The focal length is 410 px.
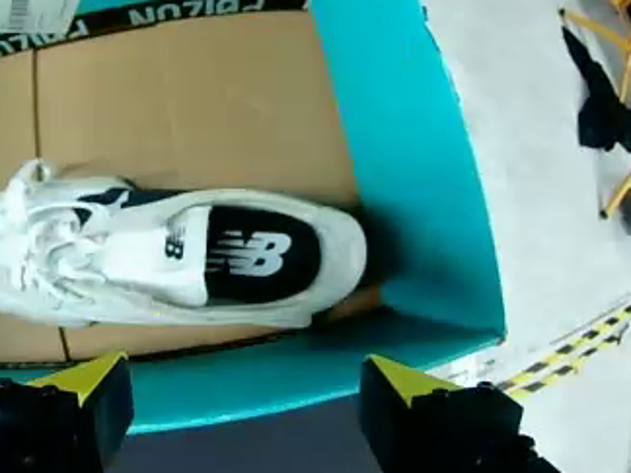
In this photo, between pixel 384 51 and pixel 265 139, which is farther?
pixel 265 139

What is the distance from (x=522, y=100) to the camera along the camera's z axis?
1371mm

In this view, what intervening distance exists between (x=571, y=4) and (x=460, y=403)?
231.4cm

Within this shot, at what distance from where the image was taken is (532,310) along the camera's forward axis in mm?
1305

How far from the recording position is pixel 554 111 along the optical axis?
55.69 inches

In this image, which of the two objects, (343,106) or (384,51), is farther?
(343,106)

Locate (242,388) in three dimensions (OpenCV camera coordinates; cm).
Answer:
(-3.3, 7.4, 18.8)

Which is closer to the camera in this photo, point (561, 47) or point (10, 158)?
point (10, 158)

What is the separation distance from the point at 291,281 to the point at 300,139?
0.12 m

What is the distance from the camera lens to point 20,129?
0.872 ft

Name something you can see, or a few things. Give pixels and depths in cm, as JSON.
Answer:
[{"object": "shoe", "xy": [158, 257], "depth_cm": 19.7}, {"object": "shoebox", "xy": [411, 127], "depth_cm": 23.7}]

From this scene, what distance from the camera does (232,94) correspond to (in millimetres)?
314

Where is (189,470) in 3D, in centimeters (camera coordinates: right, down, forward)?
(-9.5, 19.3, 28.8)

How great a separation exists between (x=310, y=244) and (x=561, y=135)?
5.154 ft

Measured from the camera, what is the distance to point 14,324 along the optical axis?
254 mm

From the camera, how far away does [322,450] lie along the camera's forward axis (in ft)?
1.04

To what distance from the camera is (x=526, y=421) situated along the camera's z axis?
127.3 centimetres

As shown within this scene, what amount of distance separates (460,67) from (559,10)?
0.88 m
